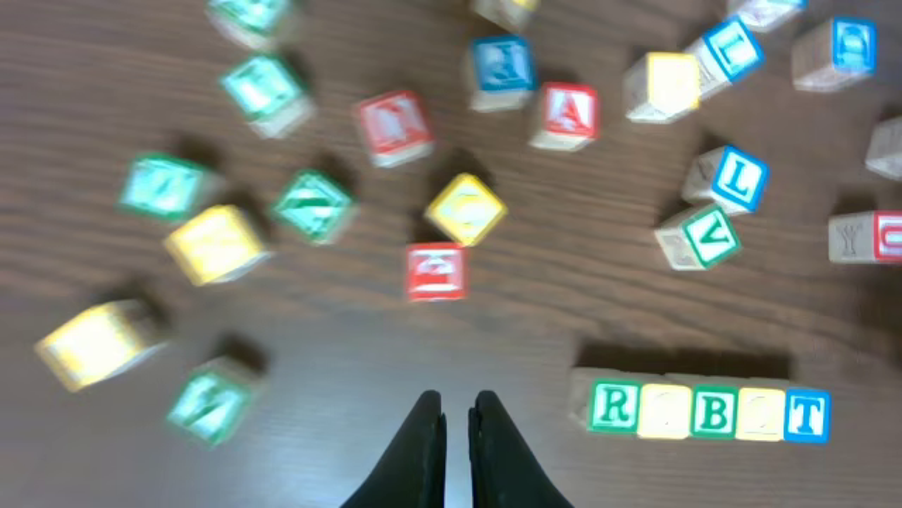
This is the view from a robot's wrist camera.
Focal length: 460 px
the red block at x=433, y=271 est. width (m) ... 0.032
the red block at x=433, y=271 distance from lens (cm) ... 24.5
